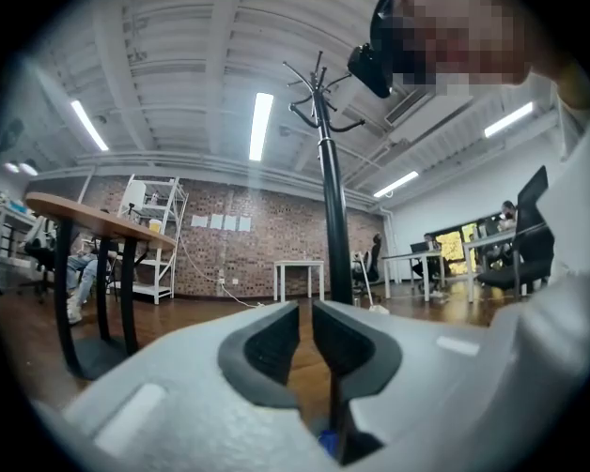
(1) Give the depth of point 383,144 relative to the camera.
Solution: About 1.82m.
(2) is point 175,287 nearer to camera compared to point 406,220
Yes or no?
Solution: Yes.
(3) Out of point 413,200 and point 339,137, which is closer in?
Solution: Point 339,137.
(4) Looking at this photo, what's the depth of point 221,174?
Solution: About 2.46m.
